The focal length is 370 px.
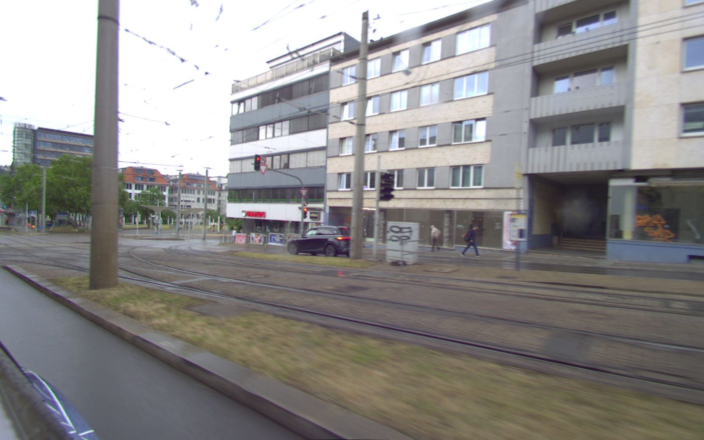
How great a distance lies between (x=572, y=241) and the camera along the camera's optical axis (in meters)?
23.8

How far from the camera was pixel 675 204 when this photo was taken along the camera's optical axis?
20877 millimetres

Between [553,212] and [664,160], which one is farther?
[553,212]

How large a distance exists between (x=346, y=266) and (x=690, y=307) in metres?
9.36

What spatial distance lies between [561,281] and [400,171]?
17.8 m

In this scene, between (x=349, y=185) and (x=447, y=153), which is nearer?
(x=447, y=153)

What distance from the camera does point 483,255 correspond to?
20.2 m

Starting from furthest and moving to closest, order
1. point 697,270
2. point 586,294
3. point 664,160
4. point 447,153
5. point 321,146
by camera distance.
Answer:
point 321,146, point 447,153, point 664,160, point 697,270, point 586,294

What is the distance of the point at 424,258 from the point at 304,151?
21221 millimetres

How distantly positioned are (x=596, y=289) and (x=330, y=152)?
24.0 meters

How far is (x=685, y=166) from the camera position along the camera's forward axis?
1563 centimetres

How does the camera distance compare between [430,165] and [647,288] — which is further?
[430,165]

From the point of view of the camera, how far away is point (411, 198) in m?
25.4

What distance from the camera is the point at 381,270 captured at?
12376mm

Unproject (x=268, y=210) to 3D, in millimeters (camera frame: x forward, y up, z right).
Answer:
(35514, 771, -7569)

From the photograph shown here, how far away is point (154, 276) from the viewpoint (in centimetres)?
1101

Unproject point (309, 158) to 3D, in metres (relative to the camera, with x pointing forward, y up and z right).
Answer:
(31.93, 5.06, -3.25)

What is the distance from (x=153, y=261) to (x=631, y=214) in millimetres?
22506

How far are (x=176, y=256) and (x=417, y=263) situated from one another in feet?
43.1

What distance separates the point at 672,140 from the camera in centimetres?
1578

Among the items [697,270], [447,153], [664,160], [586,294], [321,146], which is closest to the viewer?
[586,294]

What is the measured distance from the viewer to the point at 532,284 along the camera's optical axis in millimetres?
9040

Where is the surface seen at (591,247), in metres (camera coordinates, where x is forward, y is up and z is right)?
(22.56, -1.74, 15.08)
